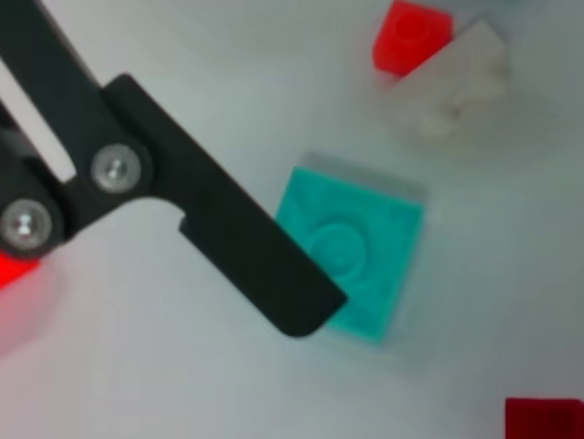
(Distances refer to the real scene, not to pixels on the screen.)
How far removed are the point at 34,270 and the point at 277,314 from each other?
0.103 metres

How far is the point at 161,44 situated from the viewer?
236mm

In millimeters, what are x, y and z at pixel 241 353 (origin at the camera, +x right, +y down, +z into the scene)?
(-11, 30, 210)

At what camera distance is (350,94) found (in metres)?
0.224

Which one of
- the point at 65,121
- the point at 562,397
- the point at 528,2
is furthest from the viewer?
the point at 528,2

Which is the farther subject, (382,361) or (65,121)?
(382,361)

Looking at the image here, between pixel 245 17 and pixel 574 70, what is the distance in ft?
0.275

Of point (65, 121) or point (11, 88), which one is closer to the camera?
point (65, 121)

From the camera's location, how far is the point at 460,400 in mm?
199

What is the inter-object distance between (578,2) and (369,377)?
0.106m

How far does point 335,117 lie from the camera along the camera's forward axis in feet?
0.733

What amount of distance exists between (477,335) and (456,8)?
0.083 metres

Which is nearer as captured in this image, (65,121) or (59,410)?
(65,121)

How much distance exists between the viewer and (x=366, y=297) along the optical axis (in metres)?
0.200

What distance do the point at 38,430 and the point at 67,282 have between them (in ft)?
0.109

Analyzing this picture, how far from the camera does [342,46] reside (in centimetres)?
22.9

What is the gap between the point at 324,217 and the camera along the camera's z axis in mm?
206

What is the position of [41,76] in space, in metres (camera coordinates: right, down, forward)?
(-0.033, -0.019, 0.126)

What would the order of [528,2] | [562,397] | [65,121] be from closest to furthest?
[65,121] < [562,397] < [528,2]

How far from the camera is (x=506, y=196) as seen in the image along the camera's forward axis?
21.1 centimetres

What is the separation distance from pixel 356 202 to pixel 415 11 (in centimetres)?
5.0

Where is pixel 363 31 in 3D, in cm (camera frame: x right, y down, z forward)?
(1.8, -4.8, 22.9)

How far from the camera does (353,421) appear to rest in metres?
0.202
